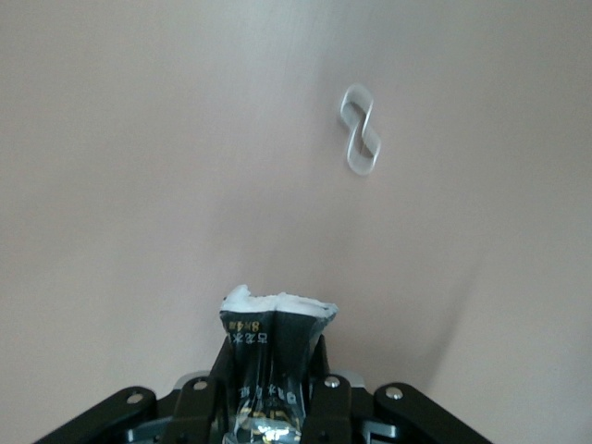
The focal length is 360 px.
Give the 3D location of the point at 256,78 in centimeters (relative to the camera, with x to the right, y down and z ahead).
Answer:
(-3.8, -13.2, 32.4)

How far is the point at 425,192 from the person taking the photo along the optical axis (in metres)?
0.353

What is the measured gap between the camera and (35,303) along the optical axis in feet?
1.162

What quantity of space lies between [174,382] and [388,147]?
329 mm

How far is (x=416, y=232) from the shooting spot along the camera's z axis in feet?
1.184

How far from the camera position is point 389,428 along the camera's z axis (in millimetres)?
102

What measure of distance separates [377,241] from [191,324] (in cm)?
20.8

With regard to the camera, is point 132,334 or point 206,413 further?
point 132,334

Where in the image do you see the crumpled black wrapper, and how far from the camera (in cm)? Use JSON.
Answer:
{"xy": [275, 338], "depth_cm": 13.0}

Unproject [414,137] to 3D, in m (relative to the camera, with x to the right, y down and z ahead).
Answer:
(0.111, -0.082, 0.341)

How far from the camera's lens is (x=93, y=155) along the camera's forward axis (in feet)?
1.081

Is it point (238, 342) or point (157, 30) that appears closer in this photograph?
point (238, 342)

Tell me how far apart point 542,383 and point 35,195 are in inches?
22.53

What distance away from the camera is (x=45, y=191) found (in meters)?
0.334

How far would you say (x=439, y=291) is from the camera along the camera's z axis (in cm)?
37.6

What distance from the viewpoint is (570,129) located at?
0.345 meters

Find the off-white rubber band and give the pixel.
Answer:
[360, 141]

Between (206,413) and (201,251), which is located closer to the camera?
(206,413)

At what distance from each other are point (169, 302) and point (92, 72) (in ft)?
0.739
